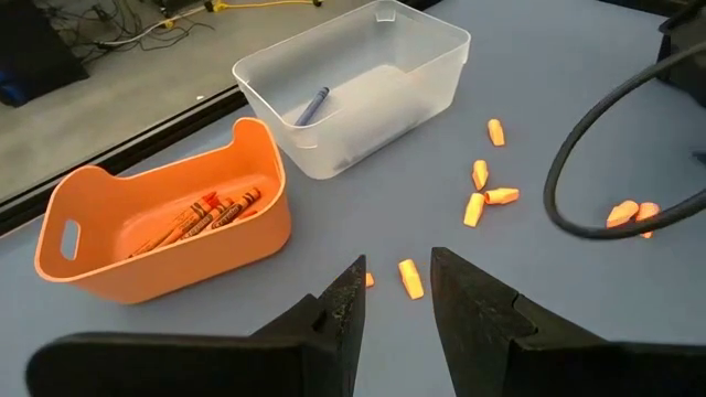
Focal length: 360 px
Q: Estimate depth: pixel column 308, row 52. Round it.
A: Depth: 36 centimeters.
Q: Estimate depth: pixel column 372, row 328. Round it.
A: Depth: 22 centimeters.
Q: Estimate depth: pixel column 212, row 193. Round it.
A: Depth: 30 centimeters.
Q: Estimate depth: pixel column 21, row 75. Round it.
A: Depth: 204 centimeters.
Q: Estimate depth: pixel column 445, row 129. Round it.
A: Depth: 33 centimeters.
